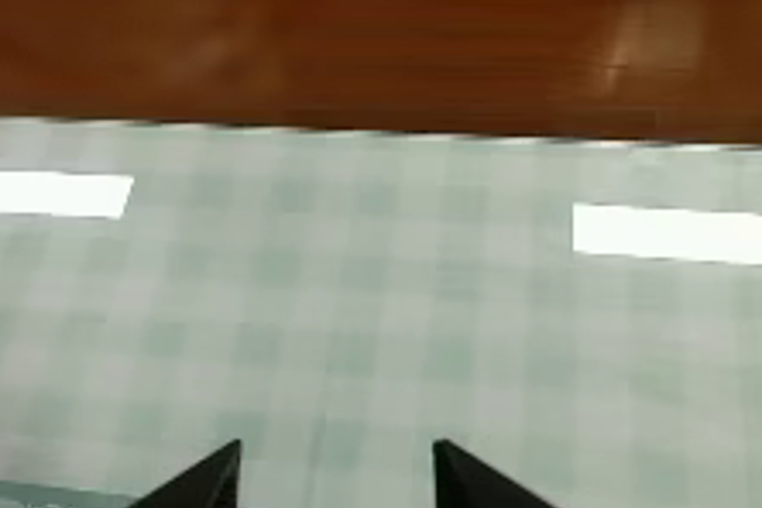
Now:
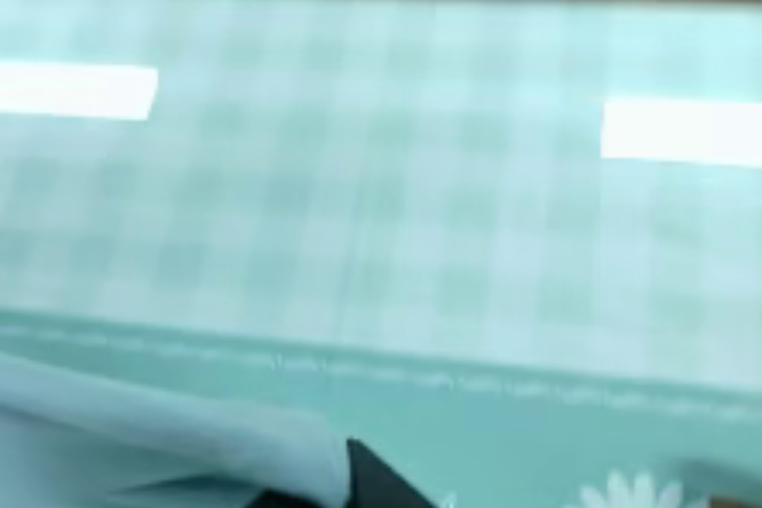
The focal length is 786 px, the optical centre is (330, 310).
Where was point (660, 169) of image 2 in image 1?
[660, 330]
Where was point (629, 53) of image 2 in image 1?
[623, 208]
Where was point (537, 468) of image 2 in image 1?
out of view
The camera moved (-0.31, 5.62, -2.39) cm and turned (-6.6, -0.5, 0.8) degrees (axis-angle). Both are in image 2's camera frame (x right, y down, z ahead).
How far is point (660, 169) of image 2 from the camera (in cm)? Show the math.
Same point in image 1: (660, 330)
Lens distortion: small
Corrected for the turn = (660, 330) rotated by (6.6, 0.5, -0.8) degrees = (669, 234)
Parallax in y = 234 - 169 = 65 px
Pixels from centre = 234 - 310 = -76 px
Depth = (focal length × move down - pixels from centre × move ahead) / parallax = (786 × 5.62 - (-76) × (-2.39)) / 65 = (4417.32 - 181.64) / 65 = 4235.68 / 65 = 65.2 cm
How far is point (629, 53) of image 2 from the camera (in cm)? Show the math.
Same point in image 1: (623, 208)
Lens distortion: small
Corrected for the turn = (623, 208) rotated by (6.6, 0.5, -0.8) degrees = (635, 109)
Parallax in y = 109 - 53 = 56 px
Pixels from centre = 109 - 310 = -201 px
Depth = (focal length × move down - pixels from centre × move ahead) / parallax = (786 × 5.62 - (-201) × (-2.39)) / 56 = (4417.32 - 480.39) / 56 = 3936.93 / 56 = 70.3 cm
